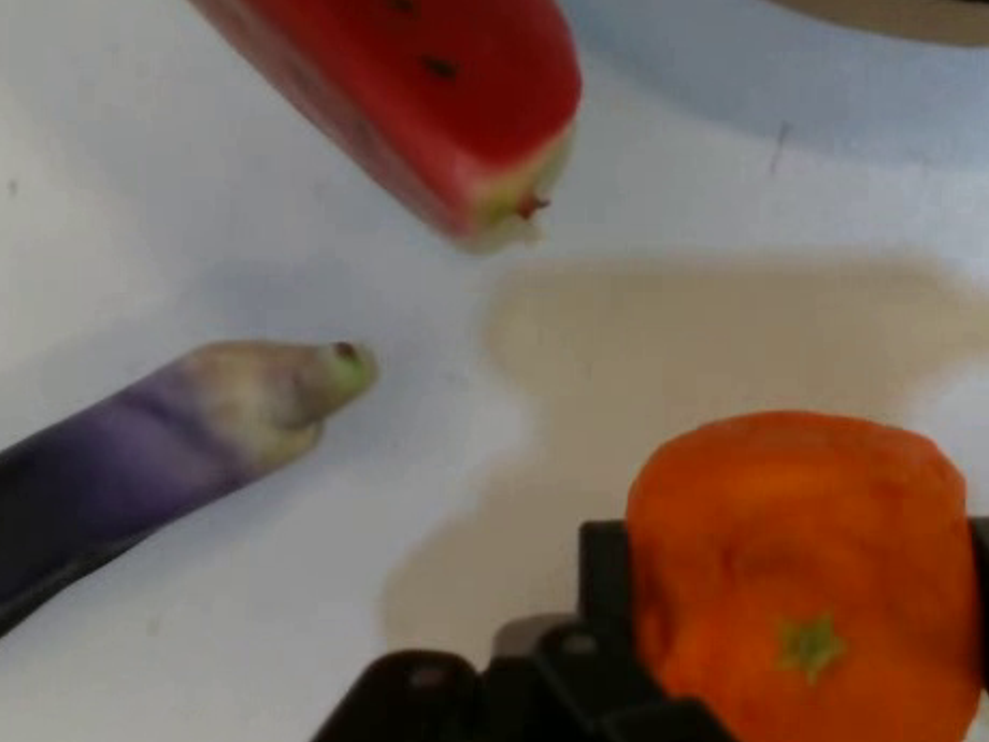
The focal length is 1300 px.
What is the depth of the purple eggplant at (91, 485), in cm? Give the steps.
True size ~ 3.0 cm
Edge pixels: (54, 424), (129, 547)
Size in the image = sqrt((129 - 54)**2 + (547 - 424)**2) = 144 px
Depth = focal length * true size / size in the image = 1300 * 3.0 / 144 = 27.1 cm
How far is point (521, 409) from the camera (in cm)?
28.1
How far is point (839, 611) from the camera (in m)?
0.164
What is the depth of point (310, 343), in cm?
28.9
